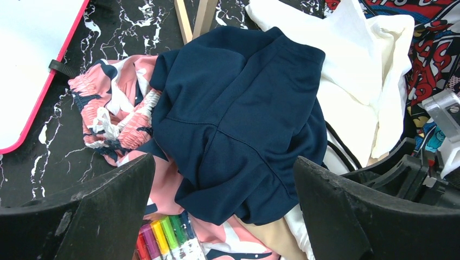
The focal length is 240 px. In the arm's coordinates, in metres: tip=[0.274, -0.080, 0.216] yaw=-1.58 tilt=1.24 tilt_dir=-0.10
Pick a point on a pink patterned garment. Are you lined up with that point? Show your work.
Pink patterned garment: pixel (115, 97)
Going straight down, the gripper lands at: (197, 181)
Offset right in the picture ≈ -0.102 m
Offset up in the picture ≈ 0.106 m
Picture right, in the arm's axes = (cos(yaw), sin(yaw)) = (cos(-1.58), sin(-1.58)) = (-0.009, -1.000)
Picture up, in the arm's axes = (-sin(yaw), cos(yaw)) = (1.000, -0.009)
Move = offset right × picture right + offset up × picture up = -0.102 × (-0.009, -1.000) + 0.106 × (1.000, -0.009) = (0.107, 0.101) m
Goal = tip + move = (0.274, -0.080) + (0.107, 0.101) = (0.381, 0.021) m
Distance to move = √(0.107² + 0.101²) = 0.147 m
Lined up (within 0.02 m)? 0.147 ≥ 0.02, so no
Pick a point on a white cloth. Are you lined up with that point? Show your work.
White cloth: pixel (364, 44)
Going straight down, the gripper lands at: (197, 181)
Offset right in the picture ≈ 0.251 m
Offset up in the picture ≈ 0.221 m
Picture right, in the arm's axes = (cos(yaw), sin(yaw)) = (cos(-1.58), sin(-1.58)) = (-0.009, -1.000)
Picture up, in the arm's axes = (-sin(yaw), cos(yaw)) = (1.000, -0.009)
Move = offset right × picture right + offset up × picture up = 0.251 × (-0.009, -1.000) + 0.221 × (1.000, -0.009) = (0.219, -0.253) m
Goal = tip + move = (0.274, -0.080) + (0.219, -0.253) = (0.493, -0.333) m
Distance to move = √(0.219² + (-0.253)²) = 0.335 m
Lined up (within 0.02 m)? 0.335 ≥ 0.02, so no
